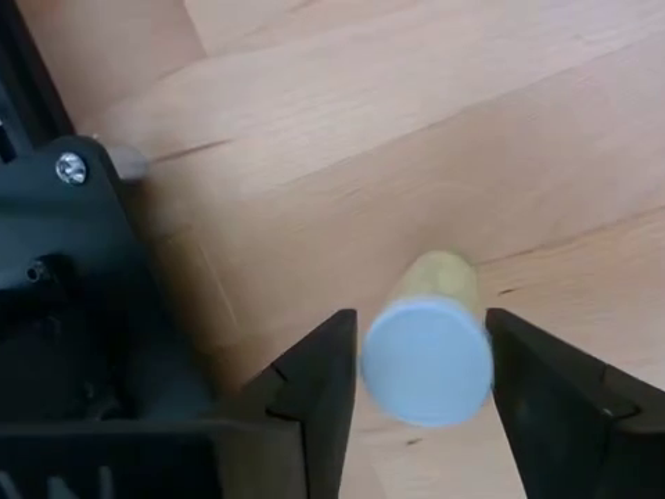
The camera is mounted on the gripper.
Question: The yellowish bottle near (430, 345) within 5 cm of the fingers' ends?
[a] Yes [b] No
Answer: [a] Yes

